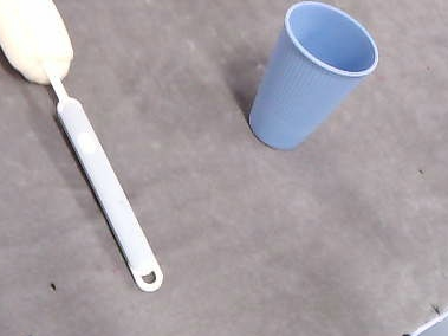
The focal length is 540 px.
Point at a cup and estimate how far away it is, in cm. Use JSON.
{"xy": [317, 42], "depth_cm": 46.9}
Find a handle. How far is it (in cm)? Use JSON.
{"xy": [117, 210], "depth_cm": 38.6}
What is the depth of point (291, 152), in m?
0.50
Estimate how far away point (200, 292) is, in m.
0.39
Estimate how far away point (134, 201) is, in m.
0.41
